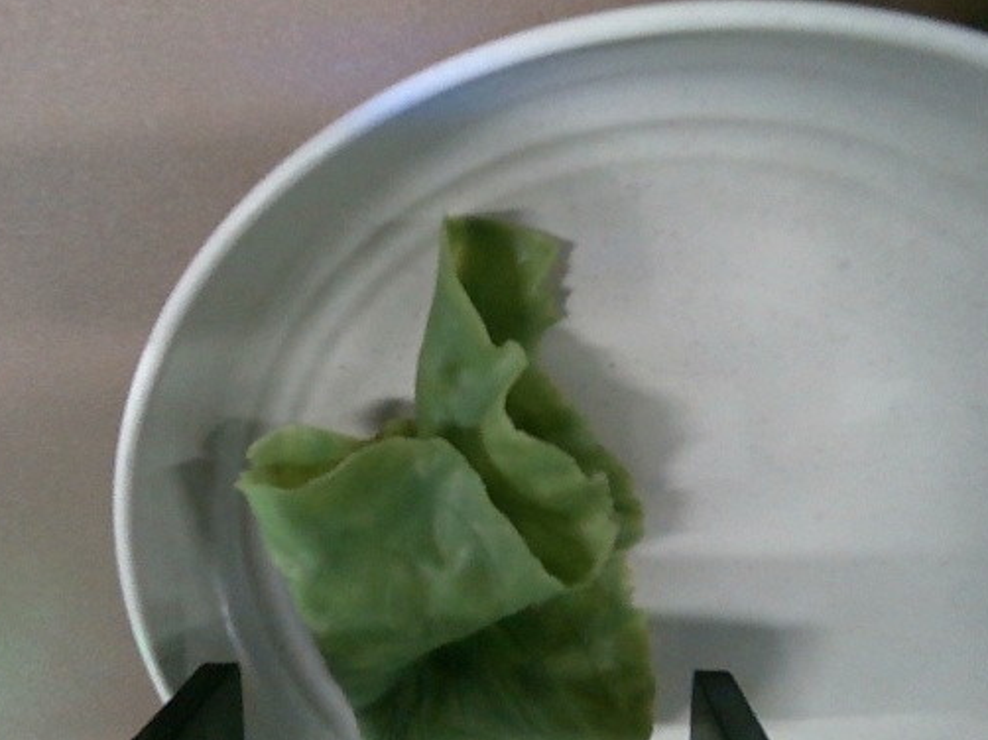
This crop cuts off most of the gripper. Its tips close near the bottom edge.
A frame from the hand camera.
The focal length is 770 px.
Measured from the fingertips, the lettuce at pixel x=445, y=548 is 6.0cm away.
